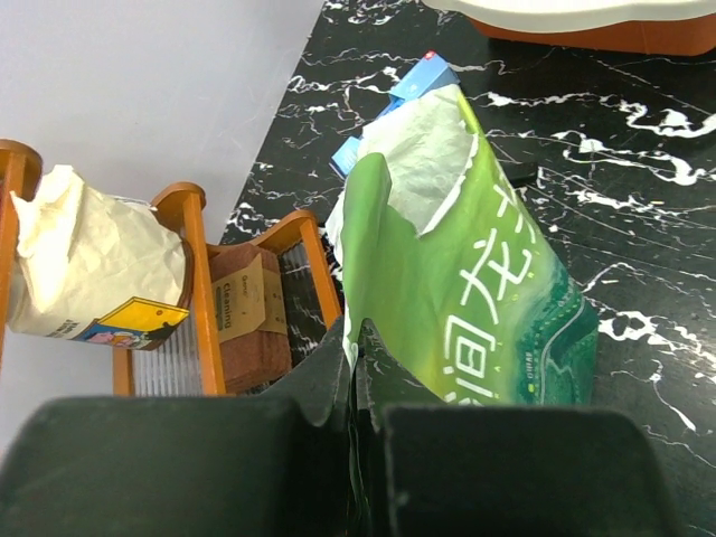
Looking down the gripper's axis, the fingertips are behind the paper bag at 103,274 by 12.4 centimeters.
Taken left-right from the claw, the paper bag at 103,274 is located 18.9 centimeters left.
